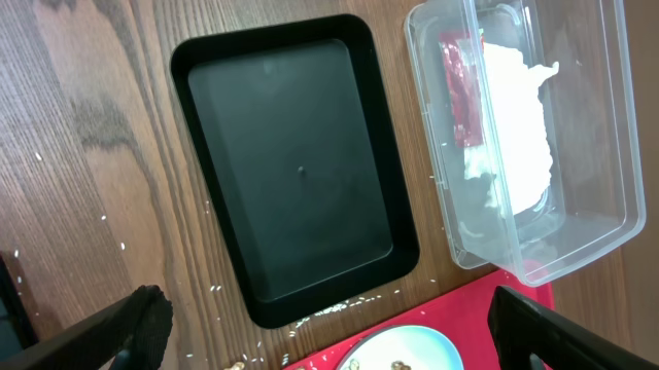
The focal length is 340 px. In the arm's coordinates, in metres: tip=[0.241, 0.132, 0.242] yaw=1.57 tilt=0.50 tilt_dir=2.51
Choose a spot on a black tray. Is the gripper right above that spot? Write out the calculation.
Black tray: at (280, 87)
Where the gripper would land: (250, 203)
Gap right in the picture ≈ 0.029 m
Gap up in the picture ≈ 0.118 m
Picture right, in the arm's axes = (cos(yaw), sin(yaw)) = (cos(1.57), sin(1.57)) = (0.001, 1.000)
Picture up, in the arm's axes = (-sin(yaw), cos(yaw)) = (-1.000, 0.001)
Move = gap right × picture right + gap up × picture up = 0.029 × (0.001, 1.000) + 0.118 × (-1.000, 0.001) = (-0.118, 0.029) m
New position = tip + move = (0.241, 0.132) + (-0.118, 0.029) = (0.123, 0.161) m
Distance to move = √((-0.118)² + 0.029²) = 0.122 m
Lined up (within 0.02 m)? 0.122 ≥ 0.02, so no
